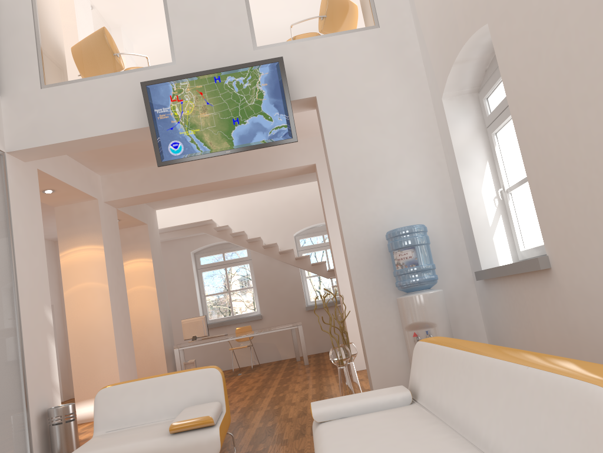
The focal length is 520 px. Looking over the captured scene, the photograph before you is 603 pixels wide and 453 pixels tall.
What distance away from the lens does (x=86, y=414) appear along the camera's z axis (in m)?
6.98

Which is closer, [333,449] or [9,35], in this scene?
[333,449]

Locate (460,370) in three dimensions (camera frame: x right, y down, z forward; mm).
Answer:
(648, 583, 2123)

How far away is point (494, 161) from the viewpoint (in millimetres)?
4761

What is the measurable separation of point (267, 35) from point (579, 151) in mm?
3545

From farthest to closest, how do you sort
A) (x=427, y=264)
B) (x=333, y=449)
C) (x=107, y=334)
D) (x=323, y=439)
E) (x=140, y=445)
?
(x=107, y=334) → (x=427, y=264) → (x=140, y=445) → (x=323, y=439) → (x=333, y=449)

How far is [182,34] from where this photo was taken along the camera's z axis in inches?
211

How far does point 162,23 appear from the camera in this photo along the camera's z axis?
17.7 feet

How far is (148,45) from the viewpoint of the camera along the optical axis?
17.6 feet

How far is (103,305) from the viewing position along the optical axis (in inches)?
283

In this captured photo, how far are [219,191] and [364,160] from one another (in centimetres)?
519

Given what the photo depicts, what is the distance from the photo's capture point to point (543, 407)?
4.57 feet

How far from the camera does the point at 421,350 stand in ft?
9.26

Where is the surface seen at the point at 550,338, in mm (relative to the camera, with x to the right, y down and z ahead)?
(1664, 744, 3484)

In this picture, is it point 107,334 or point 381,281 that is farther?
point 107,334

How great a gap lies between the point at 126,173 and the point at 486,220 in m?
5.25

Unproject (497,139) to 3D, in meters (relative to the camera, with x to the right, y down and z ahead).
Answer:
(1.76, -0.78, 4.67)

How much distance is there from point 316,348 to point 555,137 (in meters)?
8.76

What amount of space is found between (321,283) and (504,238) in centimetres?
894

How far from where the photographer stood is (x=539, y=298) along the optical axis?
3.55 meters

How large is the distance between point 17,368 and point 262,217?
23.5 ft

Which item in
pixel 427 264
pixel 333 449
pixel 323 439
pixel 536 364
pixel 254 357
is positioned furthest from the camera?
pixel 254 357

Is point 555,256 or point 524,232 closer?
point 555,256
